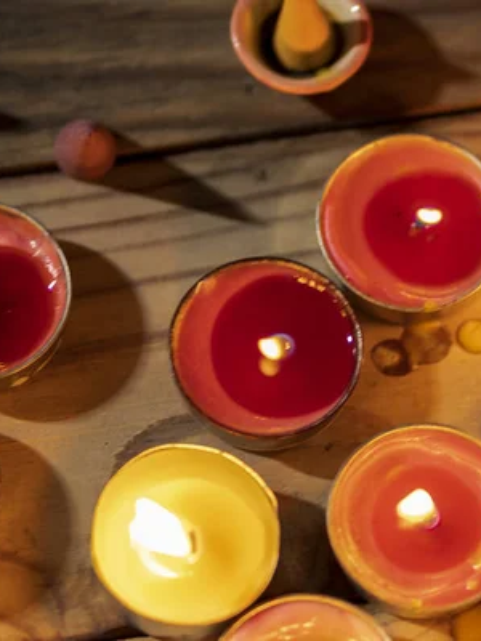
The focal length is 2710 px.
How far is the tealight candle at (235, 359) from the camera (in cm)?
57.2
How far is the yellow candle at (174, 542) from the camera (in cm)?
56.0
